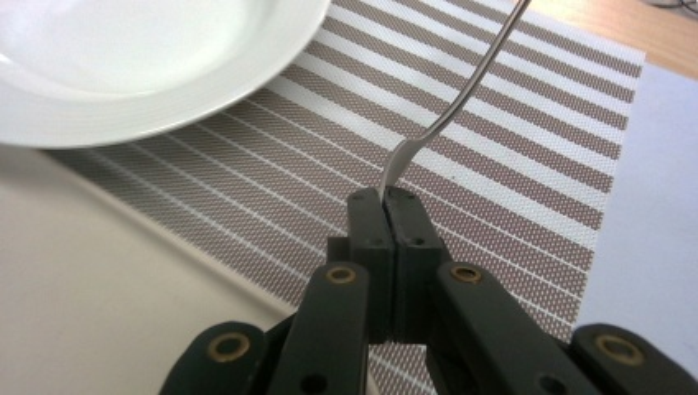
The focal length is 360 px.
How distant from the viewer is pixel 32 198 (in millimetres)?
151

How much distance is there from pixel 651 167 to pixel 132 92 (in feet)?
0.866

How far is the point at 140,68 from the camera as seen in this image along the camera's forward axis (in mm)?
181

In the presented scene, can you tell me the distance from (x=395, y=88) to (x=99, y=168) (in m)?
0.150

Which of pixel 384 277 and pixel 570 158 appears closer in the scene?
pixel 384 277

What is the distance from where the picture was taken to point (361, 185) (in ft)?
0.549

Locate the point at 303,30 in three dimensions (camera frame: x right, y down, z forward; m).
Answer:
(-0.020, -0.078, 0.165)

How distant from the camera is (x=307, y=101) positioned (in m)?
0.186

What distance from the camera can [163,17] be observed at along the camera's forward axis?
0.652 ft

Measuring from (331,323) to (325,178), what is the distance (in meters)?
0.111

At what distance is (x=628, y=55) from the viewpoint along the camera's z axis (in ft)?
0.716

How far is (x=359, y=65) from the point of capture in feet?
0.652

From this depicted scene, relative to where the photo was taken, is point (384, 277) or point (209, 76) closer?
point (384, 277)

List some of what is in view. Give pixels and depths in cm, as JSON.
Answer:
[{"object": "plate", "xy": [140, 56], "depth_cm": 18.5}, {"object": "metal utensil", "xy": [461, 92], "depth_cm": 19.2}]

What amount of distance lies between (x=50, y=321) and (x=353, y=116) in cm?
15.2

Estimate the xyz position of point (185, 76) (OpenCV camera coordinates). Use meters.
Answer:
(-0.079, -0.060, 0.174)

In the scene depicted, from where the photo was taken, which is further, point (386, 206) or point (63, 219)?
point (63, 219)

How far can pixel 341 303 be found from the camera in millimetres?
65
